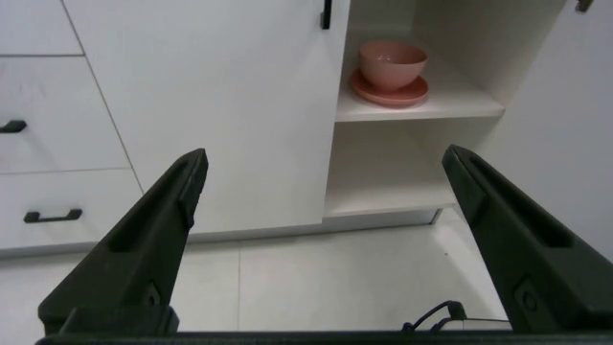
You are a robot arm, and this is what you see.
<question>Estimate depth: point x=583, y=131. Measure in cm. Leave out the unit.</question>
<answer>51.8</answer>
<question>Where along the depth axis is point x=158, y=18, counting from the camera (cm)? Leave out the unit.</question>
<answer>43.6</answer>
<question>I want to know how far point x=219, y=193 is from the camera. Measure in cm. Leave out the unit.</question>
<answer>65.5</answer>
